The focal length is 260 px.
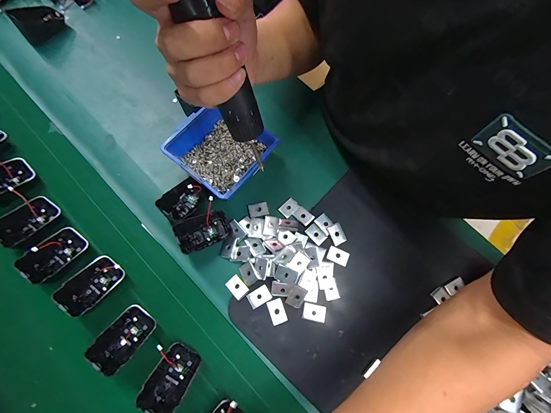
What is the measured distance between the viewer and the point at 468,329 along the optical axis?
0.230 meters

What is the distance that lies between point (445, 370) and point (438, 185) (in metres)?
0.169

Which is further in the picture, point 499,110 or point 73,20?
point 73,20

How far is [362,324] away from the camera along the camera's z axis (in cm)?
34.0

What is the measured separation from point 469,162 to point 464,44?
3.47 inches

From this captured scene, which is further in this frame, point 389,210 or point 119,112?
point 119,112

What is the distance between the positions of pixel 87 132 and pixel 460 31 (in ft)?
1.512

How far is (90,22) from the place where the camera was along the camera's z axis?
44.9 centimetres

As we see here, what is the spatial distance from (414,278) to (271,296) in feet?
0.651

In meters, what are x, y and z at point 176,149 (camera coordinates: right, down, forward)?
(-0.134, -0.078, 0.352)

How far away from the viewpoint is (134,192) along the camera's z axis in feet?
1.197

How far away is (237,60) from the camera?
7.48 inches

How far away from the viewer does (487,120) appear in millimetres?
181

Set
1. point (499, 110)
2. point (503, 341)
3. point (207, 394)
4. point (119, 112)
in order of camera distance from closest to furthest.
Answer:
point (499, 110) < point (503, 341) < point (207, 394) < point (119, 112)

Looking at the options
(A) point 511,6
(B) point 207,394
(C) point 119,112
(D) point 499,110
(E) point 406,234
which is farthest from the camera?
(C) point 119,112

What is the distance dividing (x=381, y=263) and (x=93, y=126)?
47.0 cm

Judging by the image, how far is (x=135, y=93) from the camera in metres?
0.426

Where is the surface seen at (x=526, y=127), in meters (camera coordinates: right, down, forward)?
(0.160, -0.051, 0.165)

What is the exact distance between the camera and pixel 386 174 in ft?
1.127

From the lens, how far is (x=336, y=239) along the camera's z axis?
36.1 cm

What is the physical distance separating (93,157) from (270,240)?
0.286m

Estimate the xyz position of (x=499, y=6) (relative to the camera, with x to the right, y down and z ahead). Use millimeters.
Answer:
(130, -116, 150)

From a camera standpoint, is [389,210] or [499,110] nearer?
[499,110]
